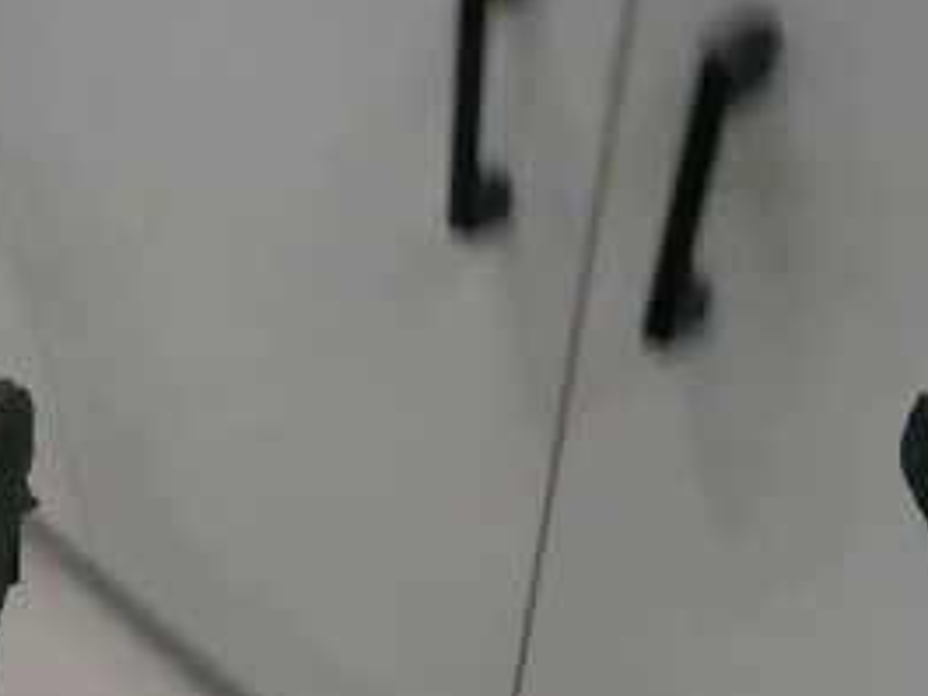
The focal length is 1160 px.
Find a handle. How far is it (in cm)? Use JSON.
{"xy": [740, 54], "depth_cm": 29.7}
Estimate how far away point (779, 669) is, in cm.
42.6
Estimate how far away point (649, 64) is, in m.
0.325
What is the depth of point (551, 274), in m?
0.392
